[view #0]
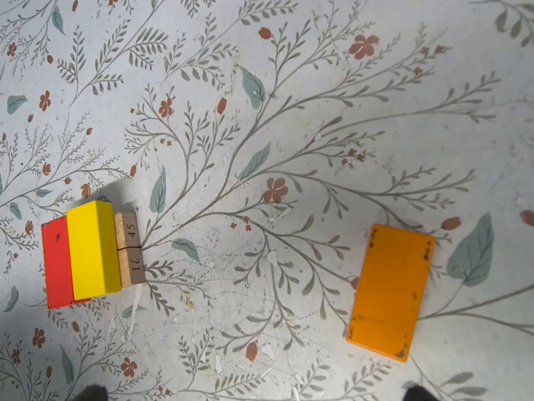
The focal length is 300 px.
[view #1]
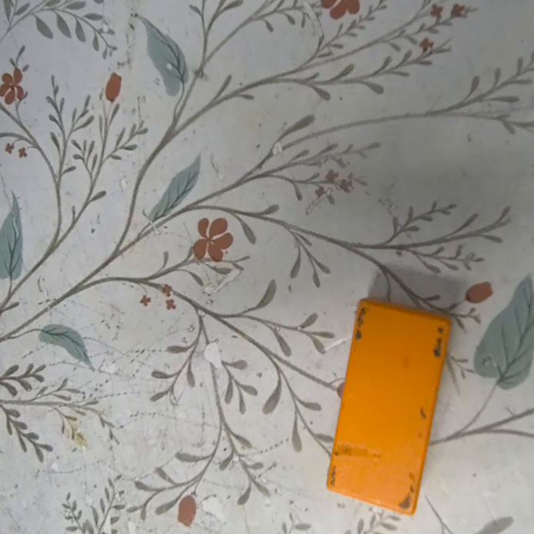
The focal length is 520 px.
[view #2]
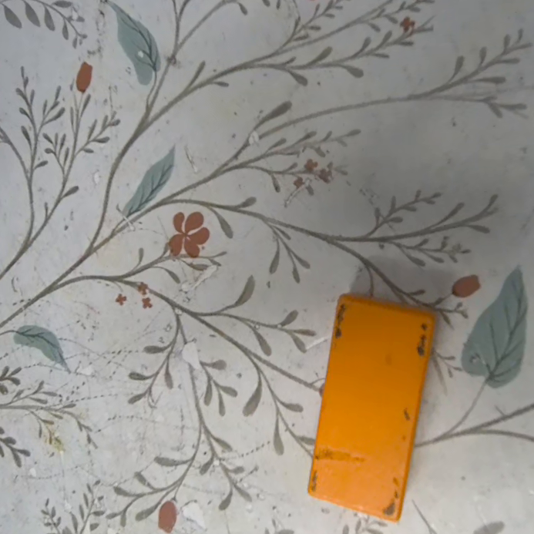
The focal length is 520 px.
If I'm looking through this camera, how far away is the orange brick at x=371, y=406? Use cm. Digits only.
15.0
